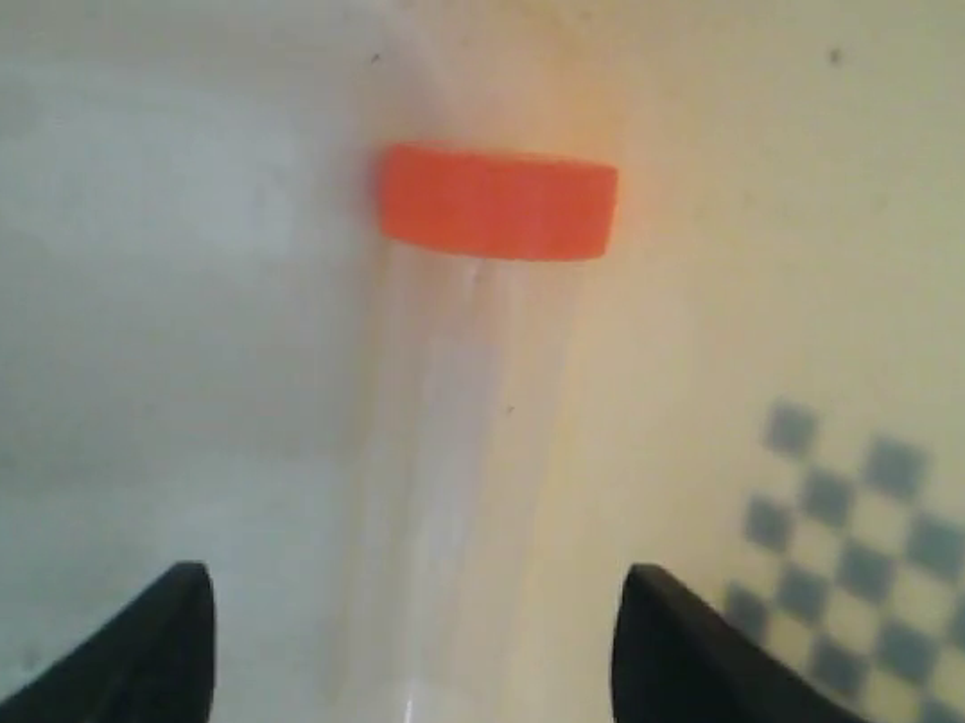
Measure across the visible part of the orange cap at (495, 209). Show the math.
Actual span ≈ 1.4 cm
Endpoints: (491, 256), (501, 153)
Span in pixels = √((501 - 491)² + (256 - 153)²) = 103 px
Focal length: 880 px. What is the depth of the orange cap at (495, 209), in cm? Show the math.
Distance = focal length × actual span / span in pixels = 880 × 1.4 / 103 = 12.0 cm
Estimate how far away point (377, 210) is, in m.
0.14
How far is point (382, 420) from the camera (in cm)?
15.3
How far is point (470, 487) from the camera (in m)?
0.17
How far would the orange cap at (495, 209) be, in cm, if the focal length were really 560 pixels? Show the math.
Distance = focal length × actual span / span in pixels = 560 × 1.4 / 103 = 7.6 cm
